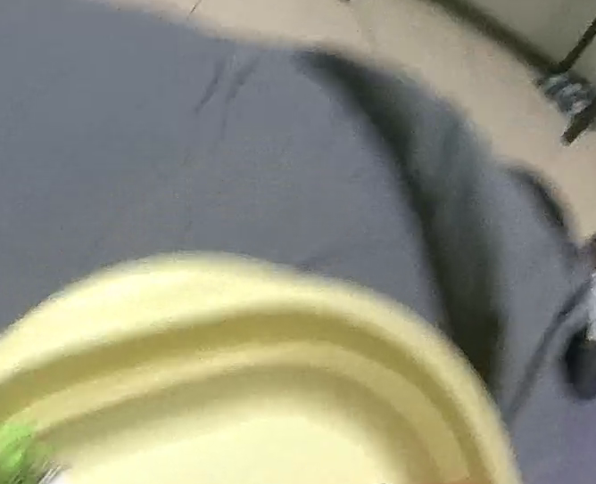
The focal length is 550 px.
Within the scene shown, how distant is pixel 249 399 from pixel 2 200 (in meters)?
0.15

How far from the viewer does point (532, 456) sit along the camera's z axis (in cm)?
25.3

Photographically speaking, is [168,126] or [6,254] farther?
[168,126]

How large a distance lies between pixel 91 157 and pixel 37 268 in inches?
2.64

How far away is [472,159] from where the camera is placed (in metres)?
0.30

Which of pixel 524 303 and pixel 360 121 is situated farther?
pixel 360 121

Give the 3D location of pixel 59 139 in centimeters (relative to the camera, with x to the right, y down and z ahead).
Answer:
(-11.8, -5.6, 25.6)

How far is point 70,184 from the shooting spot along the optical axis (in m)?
0.25

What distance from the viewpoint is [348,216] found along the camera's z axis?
29.4 cm

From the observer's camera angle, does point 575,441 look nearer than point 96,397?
No

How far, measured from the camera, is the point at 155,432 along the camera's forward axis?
200 millimetres

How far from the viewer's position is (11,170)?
0.785 ft

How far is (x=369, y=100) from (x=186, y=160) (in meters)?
0.13

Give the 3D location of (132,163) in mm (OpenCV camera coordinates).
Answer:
(-82, -41, 266)

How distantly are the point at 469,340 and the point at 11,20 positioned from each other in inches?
12.16

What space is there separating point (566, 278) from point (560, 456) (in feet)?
0.34

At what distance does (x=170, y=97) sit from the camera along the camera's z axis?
29.1cm

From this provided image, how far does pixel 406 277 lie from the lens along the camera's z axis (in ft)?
0.95

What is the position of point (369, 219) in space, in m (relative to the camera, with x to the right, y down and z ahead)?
(0.040, -0.013, 0.299)

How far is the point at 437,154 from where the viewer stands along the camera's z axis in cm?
30.8

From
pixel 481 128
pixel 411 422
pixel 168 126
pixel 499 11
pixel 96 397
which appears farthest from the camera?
pixel 499 11

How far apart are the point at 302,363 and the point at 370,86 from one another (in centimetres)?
19.3

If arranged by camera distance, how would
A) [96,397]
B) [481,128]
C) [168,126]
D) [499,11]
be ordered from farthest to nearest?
[499,11] > [481,128] > [168,126] > [96,397]
